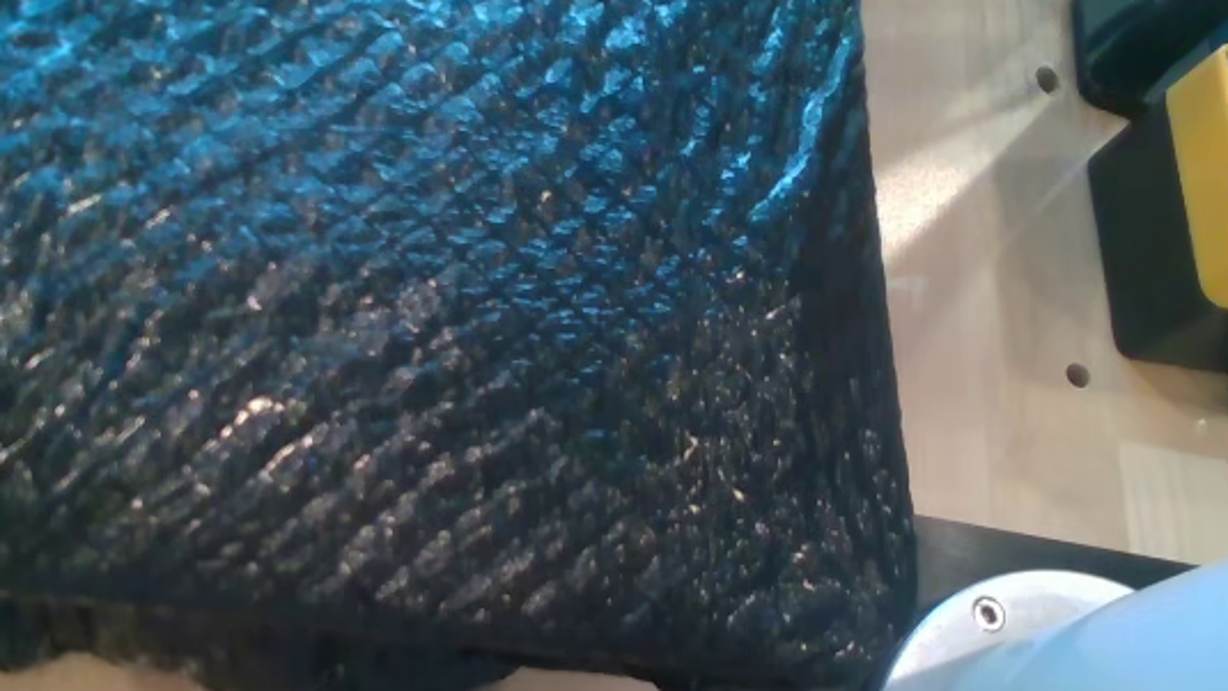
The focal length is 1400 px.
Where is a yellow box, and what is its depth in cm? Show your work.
Position in the image: (1219, 145)
Opposite edges: (1214, 53), (1214, 304)
Apparent size = 304 - 53 = 251 px
Real size ~ 6.6 cm
Distance from the camera = focal length * real size / apparent size = 1400 * 6.6 / 251 = 36.8 cm
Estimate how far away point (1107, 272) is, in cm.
41.1
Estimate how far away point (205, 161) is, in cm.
23.8
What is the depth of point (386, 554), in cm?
22.4
